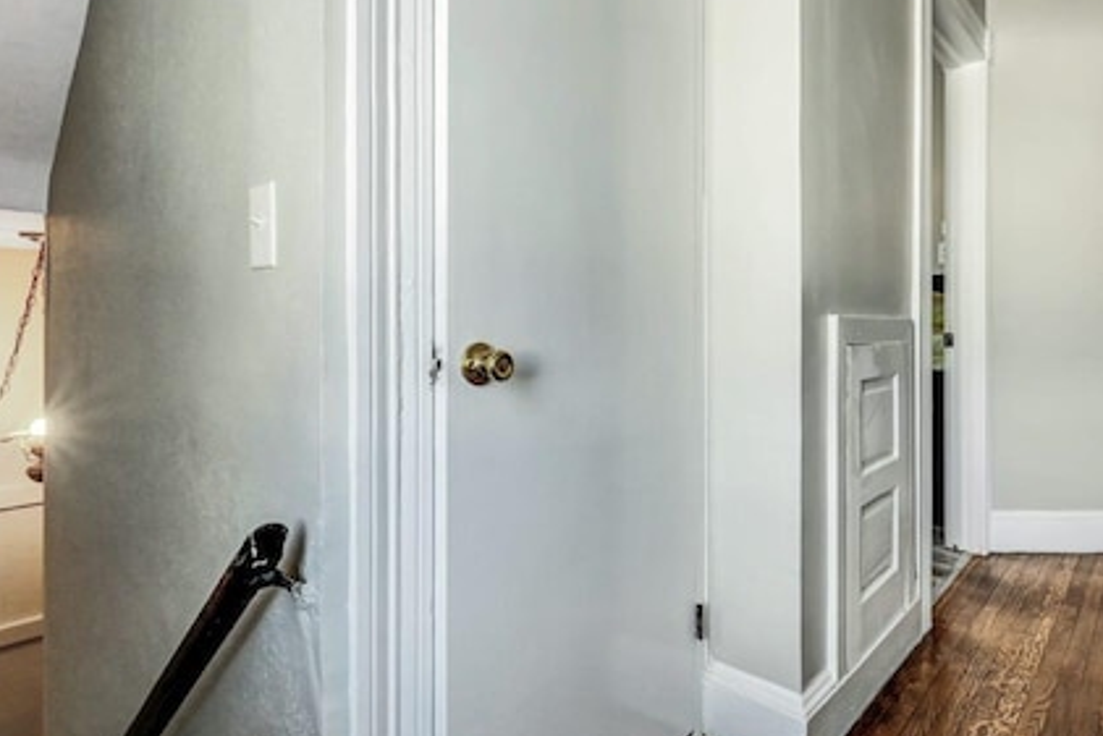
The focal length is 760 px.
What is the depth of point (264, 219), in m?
1.139
